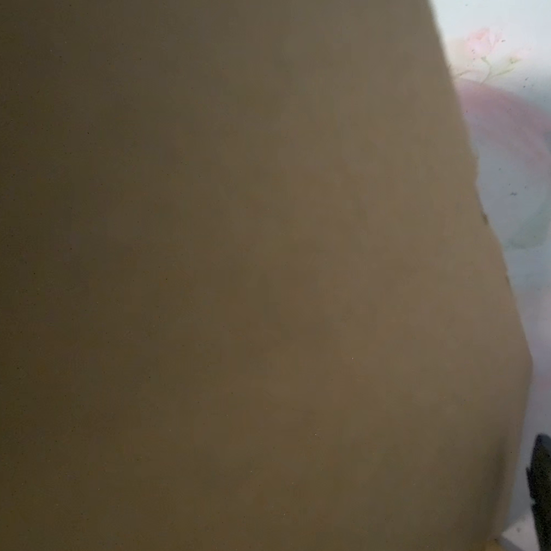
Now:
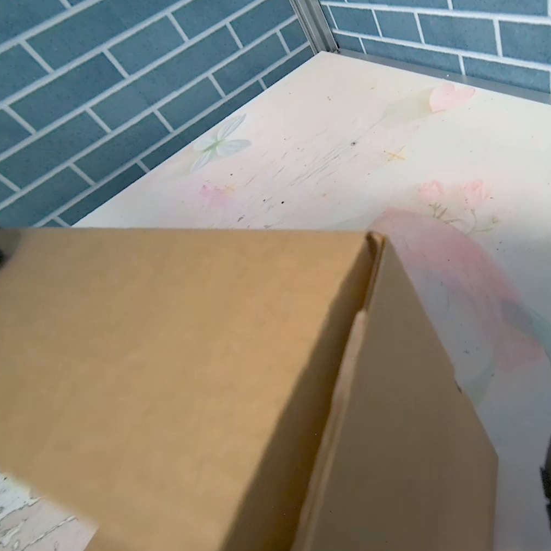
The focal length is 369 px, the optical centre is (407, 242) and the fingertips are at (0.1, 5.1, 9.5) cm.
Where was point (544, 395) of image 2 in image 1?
out of view
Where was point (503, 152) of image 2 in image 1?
out of view
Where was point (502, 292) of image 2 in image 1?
[542, 125]
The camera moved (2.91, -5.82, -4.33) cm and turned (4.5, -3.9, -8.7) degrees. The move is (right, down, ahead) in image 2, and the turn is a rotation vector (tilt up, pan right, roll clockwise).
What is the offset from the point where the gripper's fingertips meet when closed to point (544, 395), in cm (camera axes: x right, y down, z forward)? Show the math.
Match in image 1: out of view, so can't triangulate
Estimated depth ≈ 18.7 cm
Right of the camera ≈ 6.9 cm
Down from the camera ≈ 7.2 cm
From the fingertips = (right, down, depth) − fingertips = (6.9, 7.2, 18.7) − (0.1, 5.1, 9.5) = (6.8, 2.1, 9.2) cm
If I closed now, would that point be between the fingertips? no
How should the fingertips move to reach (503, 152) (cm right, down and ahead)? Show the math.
Match in image 1: out of view, so can't triangulate
Estimated depth ≈ 31.2 cm
Right of the camera ≈ 8.1 cm
Down from the camera ≈ -7.1 cm
From the fingertips = (right, down, depth) − fingertips = (8.1, -7.1, 31.2) − (0.1, 5.1, 9.5) = (8.0, -12.2, 21.7) cm
If I closed now, would that point be between the fingertips? no
